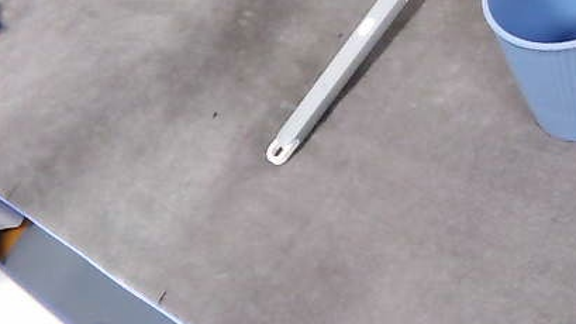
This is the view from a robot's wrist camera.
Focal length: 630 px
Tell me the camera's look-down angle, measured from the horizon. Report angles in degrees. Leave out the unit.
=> 49
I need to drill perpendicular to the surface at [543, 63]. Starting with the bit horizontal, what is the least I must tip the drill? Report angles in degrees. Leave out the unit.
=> 6
